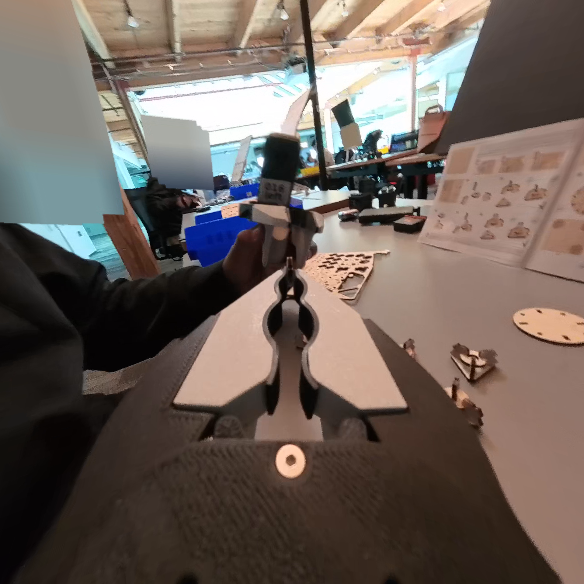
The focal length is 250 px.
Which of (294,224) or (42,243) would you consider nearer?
(294,224)

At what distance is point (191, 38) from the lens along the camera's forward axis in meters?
4.418

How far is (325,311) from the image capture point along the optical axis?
3.87 inches

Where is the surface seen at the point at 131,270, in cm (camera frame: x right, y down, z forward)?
(-117.3, -15.4, 178.8)

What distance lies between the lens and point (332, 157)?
134.13 inches

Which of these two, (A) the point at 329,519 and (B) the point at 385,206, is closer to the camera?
(A) the point at 329,519

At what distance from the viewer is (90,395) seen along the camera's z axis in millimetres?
257

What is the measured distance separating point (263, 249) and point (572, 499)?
25.0cm

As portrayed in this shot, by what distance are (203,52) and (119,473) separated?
6.397 metres

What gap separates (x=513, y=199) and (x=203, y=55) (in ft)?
21.591

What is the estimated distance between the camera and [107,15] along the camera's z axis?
138.78 inches

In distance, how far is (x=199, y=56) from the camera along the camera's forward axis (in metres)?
4.726

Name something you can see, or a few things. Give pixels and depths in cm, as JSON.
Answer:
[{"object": "printed diagram sheet", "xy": [505, 196], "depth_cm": 34.2}, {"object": "round wooden disc", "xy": [548, 325], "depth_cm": 22.3}, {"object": "punched-out plywood sheet", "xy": [344, 272], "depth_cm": 40.6}]

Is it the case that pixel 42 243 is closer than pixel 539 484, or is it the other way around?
pixel 539 484

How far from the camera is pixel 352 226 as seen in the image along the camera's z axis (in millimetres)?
666

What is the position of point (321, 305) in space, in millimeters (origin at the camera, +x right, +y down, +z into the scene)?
(12, 6, 102)

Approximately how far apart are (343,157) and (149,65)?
163.86 inches

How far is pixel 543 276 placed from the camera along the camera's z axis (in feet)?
0.969
